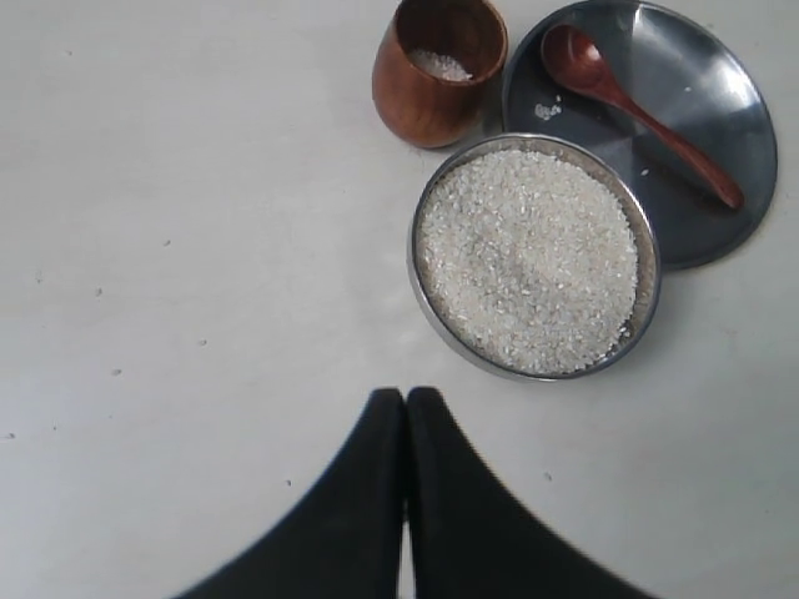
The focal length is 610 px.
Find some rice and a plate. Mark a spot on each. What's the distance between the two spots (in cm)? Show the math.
Rice: pixel (526, 246), depth: about 34.1 cm
Plate: pixel (676, 69), depth: about 45.3 cm
Offset across the image: about 18.8 cm
Depth offset = 45.3 - 34.1 = 11.2 cm
Distance = sqrt(offset across the image^2 + depth offset^2) = sqrt(18.8^2 + 11.2^2) = 21.9 cm
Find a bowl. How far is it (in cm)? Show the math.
Location: (528, 142)
Opposite edges: (408, 257), (659, 257)
Size in pixels = 659 - 408 = 251 px
Physical size: about 13.9 cm
Depth = focal length * physical size / size in pixels = 610 * 13.9 / 251 = 33.8 cm
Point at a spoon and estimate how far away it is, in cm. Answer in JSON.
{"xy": [572, 59], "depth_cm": 43.0}
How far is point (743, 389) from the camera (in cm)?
39.3
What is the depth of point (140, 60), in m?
0.387
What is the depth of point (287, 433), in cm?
33.6
